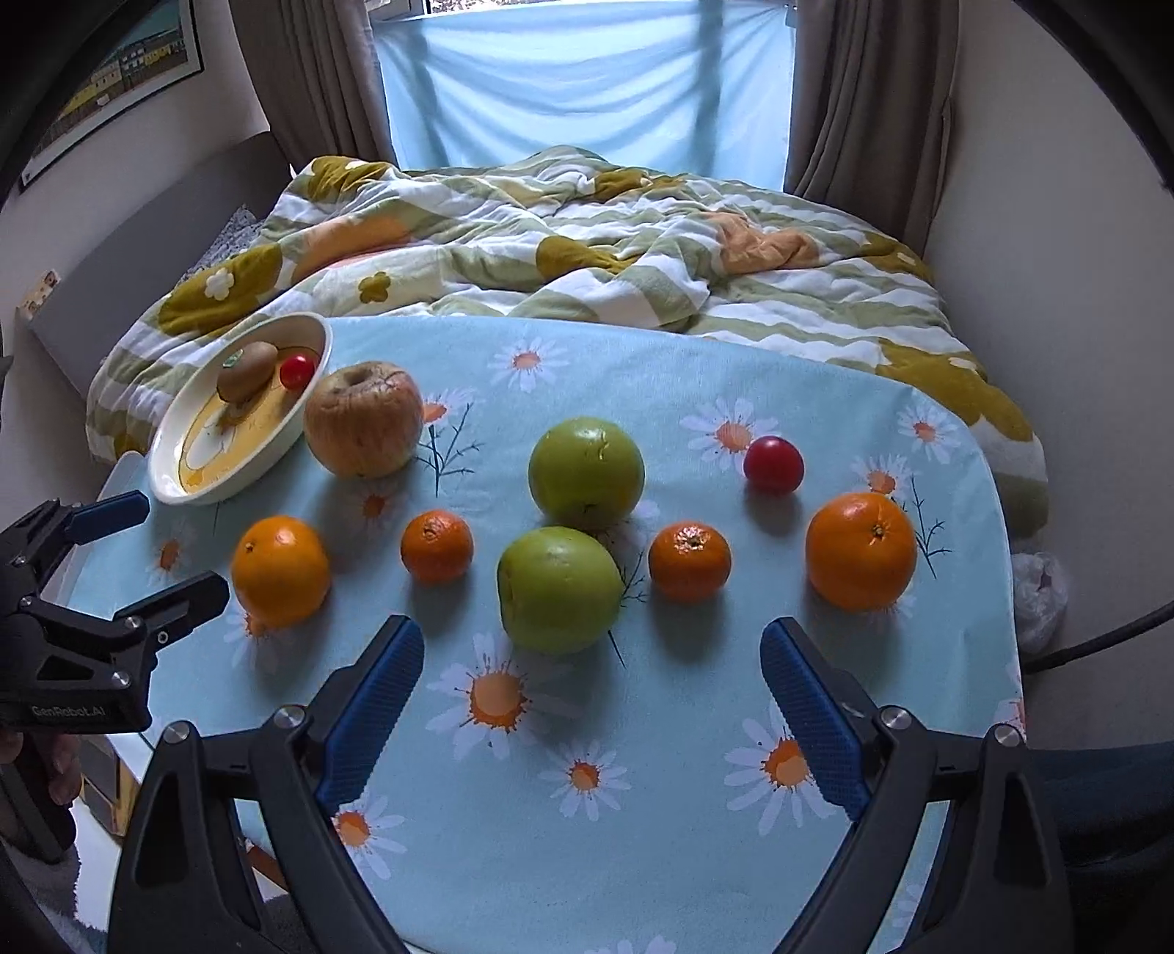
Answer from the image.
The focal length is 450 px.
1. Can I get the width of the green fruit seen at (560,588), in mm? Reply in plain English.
In reality, the green fruit seen at (560,588) is 49 mm wide.
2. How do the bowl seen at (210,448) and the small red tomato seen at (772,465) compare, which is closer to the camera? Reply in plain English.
The nearer to the camera, of the bowl seen at (210,448) and the small red tomato seen at (772,465), is the small red tomato.
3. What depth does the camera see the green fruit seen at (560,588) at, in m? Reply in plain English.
The green fruit seen at (560,588) appears at a camera distance of 0.165 m.
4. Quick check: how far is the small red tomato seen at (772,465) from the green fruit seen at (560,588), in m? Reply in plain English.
Between the small red tomato seen at (772,465) and the green fruit seen at (560,588), the distance is 0.129 m.
